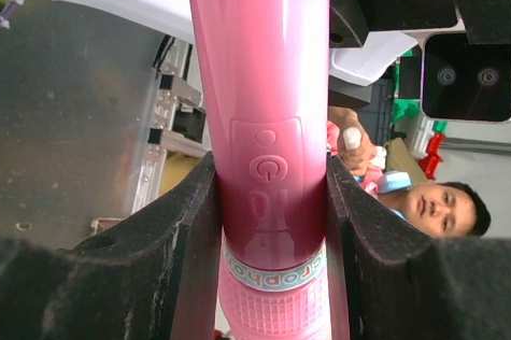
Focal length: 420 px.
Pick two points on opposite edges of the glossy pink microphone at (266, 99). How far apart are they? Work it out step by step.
Actual size ≈ 3.1 cm
Endpoints: (206, 107), (326, 93)
Size in the image = √((326 − 206)² + (107 − 93)²) = 121 px
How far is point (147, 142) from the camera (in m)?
0.803
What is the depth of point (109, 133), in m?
0.690
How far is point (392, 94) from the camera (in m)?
2.181
